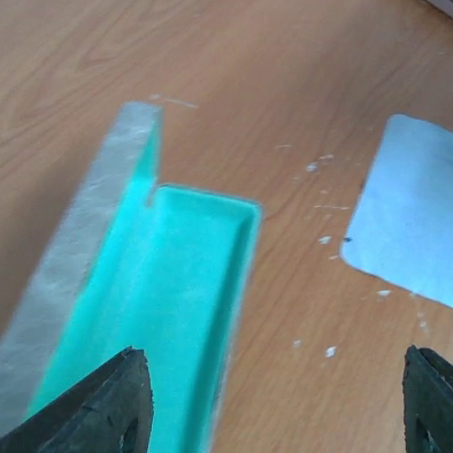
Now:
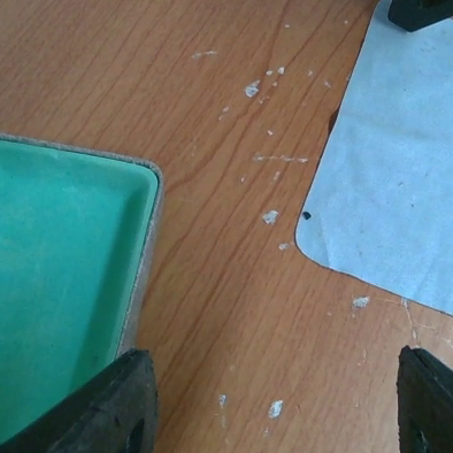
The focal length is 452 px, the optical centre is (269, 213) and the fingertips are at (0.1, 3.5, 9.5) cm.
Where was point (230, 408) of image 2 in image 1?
[302, 349]
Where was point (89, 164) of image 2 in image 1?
[219, 202]
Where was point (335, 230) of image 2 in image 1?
[366, 249]
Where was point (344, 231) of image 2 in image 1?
[372, 250]
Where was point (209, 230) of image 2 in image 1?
[287, 246]
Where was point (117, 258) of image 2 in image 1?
[235, 255]
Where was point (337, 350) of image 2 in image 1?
[369, 320]
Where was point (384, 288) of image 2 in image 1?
[399, 285]
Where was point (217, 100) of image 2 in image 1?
[291, 172]
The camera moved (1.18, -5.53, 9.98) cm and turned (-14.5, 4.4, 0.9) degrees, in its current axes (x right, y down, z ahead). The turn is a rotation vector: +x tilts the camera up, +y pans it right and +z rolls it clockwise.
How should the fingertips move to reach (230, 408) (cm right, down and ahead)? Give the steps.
In image 1: (302, 349)
Lens distortion: small
With the camera's turn undone = (302, 349) rotated by (14.5, -4.4, -0.9) degrees = (268, 230)
Shift in y = 230 - 408 = -178 px
Pixels from centre = 230 - 213 = 17 px
Depth = (focal length * move down - pixels from centre * move ahead) / shift = (452 * (-5.53) - 17 * 9.98) / (-178) = (-2499.56 - 169.66) / (-178) = -2669.22 / (-178) = 15.0 cm
Right of the camera = (x - centre x) * depth / focal length = (230 - 269) * 15.0 / 452 = -1.3 cm
Down from the camera = (y - centre y) * depth / focal length = (408 - 213) * 15.0 / 452 = 6.5 cm
From the fingertips = (right, down, depth) - fingertips = (-1.3, 6.5, 15.0) - (0.1, 3.5, 9.5) = (-1.4, 3.0, 5.5) cm
Would the fingertips close on that exact spot? no
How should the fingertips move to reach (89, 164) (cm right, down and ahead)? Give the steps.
In image 1: (219, 202)
Lens distortion: small
With the camera's turn undone = (219, 202) rotated by (14.5, -4.4, -0.9) degrees = (179, 85)
Shift in x = 179 - 89 = 90 px
Pixels from centre = 179 - 269 = -90 px
Depth = (focal length * move right - pixels from centre * move ahead) / shift = (452 * 1.18 - (-90) * 9.98) / 90 = (533.36 - (-898.2)) / 90 = 1431.56 / 90 = 15.9 cm
Right of the camera = (x - centre x) * depth / focal length = (89 - 269) * 15.9 / 452 = -6.3 cm
Down from the camera = (y - centre y) * depth / focal length = (164 - 213) * 15.9 / 452 = -1.7 cm
From the fingertips = (right, down, depth) - fingertips = (-6.3, -1.7, 15.9) - (0.1, 3.5, 9.5) = (-6.4, -5.2, 6.4) cm
Would the fingertips close on that exact spot? no
